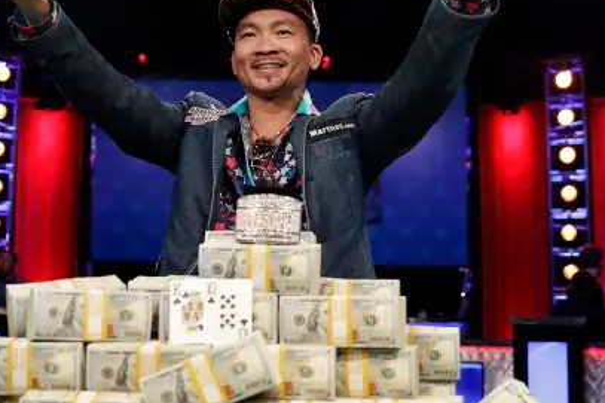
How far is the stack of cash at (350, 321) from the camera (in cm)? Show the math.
Endpoints: (278, 321), (406, 321)
True size ≈ 29.7 cm
Apparent size = 406 - 278 = 128 px
Focal length ≈ 1040 px
Depth = focal length · true size / apparent size = 1040 · 29.7 / 128 = 241.3 cm
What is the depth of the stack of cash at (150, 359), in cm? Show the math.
Endpoints: (85, 348), (209, 348)
True size ≈ 28.6 cm
Apparent size = 209 - 85 = 124 px
Depth = focal length · true size / apparent size = 1040 · 28.6 / 124 = 239.9 cm
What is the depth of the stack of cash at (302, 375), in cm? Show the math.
Endpoints: (269, 368), (335, 368)
True size ≈ 14.8 cm
Apparent size = 335 - 269 = 66 px
Depth = focal length · true size / apparent size = 1040 · 14.8 / 66 = 233.2 cm
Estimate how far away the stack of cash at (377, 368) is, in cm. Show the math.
Endpoints: (335, 375), (419, 371)
True size ≈ 19.3 cm
Apparent size = √((419 - 335)² + (375 - 371)²) = 84 px
Depth = focal length · true size / apparent size = 1040 · 19.3 / 84 = 239.0 cm
